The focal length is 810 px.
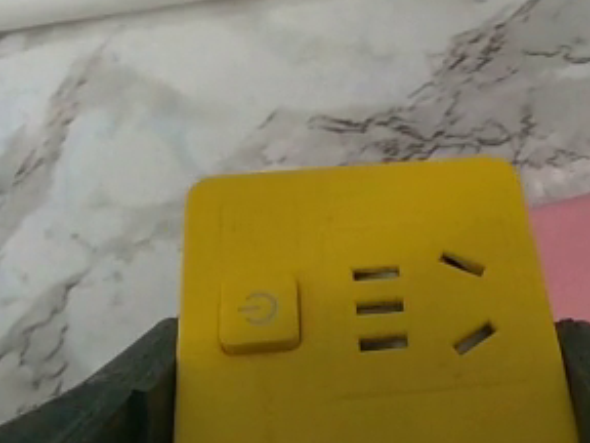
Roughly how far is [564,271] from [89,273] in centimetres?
17.2

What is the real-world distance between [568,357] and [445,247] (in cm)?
2.6

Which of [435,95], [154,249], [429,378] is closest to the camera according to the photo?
[429,378]

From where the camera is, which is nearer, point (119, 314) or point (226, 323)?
point (226, 323)

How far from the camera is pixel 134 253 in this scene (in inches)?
12.06

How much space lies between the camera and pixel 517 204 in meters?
0.128

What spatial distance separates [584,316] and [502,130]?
0.245ft

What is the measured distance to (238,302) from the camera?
0.120m

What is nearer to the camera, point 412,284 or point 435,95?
point 412,284

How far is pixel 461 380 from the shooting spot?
111 millimetres

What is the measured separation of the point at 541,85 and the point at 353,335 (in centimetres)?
18.7

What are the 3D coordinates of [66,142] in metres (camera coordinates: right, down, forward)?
(-0.084, -0.029, 0.316)

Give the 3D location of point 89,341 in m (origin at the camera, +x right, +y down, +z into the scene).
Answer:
(-0.074, 0.044, 0.308)

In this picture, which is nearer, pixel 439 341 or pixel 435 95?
pixel 439 341

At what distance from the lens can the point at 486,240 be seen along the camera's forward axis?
4.89 inches

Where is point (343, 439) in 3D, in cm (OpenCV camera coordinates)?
(0.7, 2.9, 10.8)

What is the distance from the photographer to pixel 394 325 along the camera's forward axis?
0.384 feet

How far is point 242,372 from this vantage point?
0.379 feet

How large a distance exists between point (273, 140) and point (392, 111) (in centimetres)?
4.4

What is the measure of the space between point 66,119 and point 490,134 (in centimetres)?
15.8

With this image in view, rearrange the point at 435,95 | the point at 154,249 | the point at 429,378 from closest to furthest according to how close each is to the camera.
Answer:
the point at 429,378
the point at 435,95
the point at 154,249

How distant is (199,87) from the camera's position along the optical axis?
0.305 meters

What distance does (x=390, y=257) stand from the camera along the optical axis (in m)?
0.124
